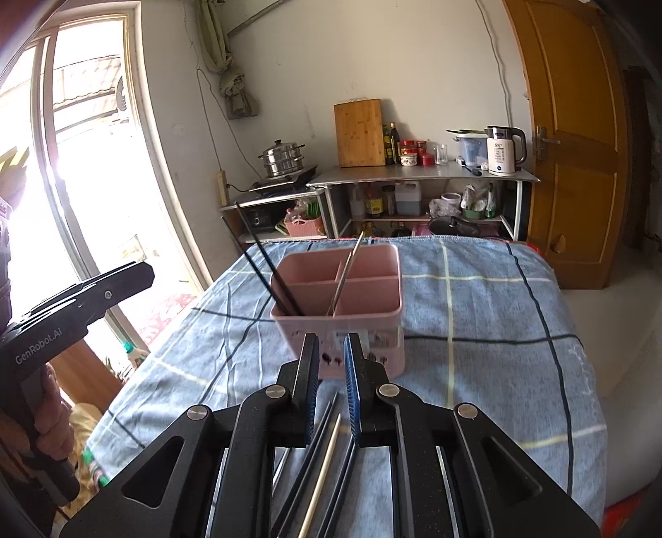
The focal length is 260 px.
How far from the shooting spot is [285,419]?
6.9cm

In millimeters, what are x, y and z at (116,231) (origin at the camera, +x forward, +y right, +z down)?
(2495, -2861, -626)

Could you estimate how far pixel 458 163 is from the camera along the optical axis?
1.237m

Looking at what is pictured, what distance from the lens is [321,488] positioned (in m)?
0.196

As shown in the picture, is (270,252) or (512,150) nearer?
(270,252)

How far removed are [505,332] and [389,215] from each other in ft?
4.470

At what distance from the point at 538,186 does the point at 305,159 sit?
1.496m

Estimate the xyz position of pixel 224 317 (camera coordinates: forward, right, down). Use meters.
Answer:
(0.481, -0.211, 0.080)

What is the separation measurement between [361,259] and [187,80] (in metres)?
1.691

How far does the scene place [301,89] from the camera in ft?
4.510

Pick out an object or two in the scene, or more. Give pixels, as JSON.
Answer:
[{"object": "tall white-framed window", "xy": [95, 174]}]

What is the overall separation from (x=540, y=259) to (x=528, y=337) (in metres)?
0.255

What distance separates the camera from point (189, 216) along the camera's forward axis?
1329mm

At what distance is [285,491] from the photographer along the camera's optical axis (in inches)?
7.74

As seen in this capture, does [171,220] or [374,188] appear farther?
[374,188]

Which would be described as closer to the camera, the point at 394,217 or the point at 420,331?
the point at 420,331

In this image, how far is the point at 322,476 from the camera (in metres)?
0.207

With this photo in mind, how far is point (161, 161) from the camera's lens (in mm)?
1116
